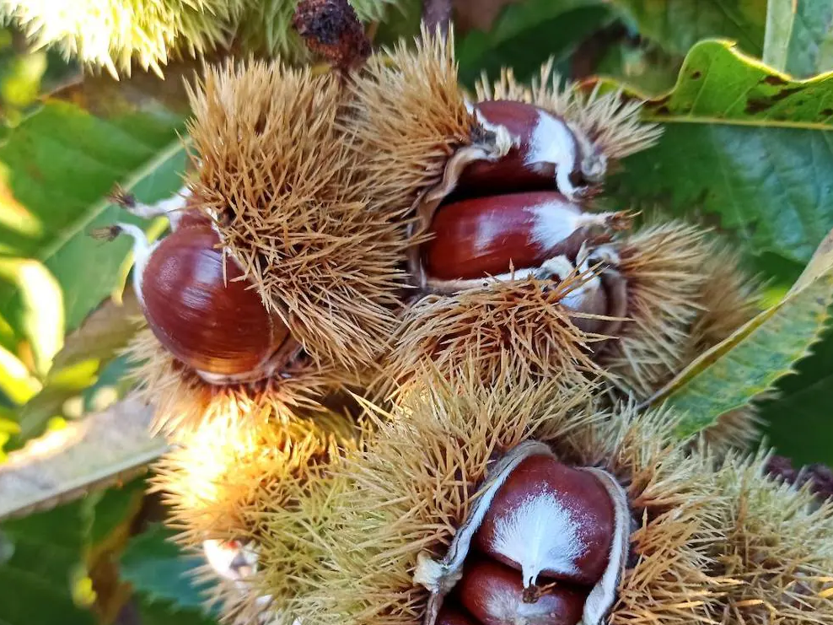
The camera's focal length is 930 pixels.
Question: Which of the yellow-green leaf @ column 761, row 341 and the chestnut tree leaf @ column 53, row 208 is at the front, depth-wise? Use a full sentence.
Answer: Between the yellow-green leaf @ column 761, row 341 and the chestnut tree leaf @ column 53, row 208, the lens is nearest to the yellow-green leaf.

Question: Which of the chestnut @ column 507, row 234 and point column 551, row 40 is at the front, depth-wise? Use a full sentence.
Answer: Between the chestnut @ column 507, row 234 and point column 551, row 40, the lens is nearest to the chestnut @ column 507, row 234.

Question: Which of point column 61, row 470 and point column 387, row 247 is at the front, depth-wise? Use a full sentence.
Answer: Between point column 61, row 470 and point column 387, row 247, the lens is nearest to point column 387, row 247.

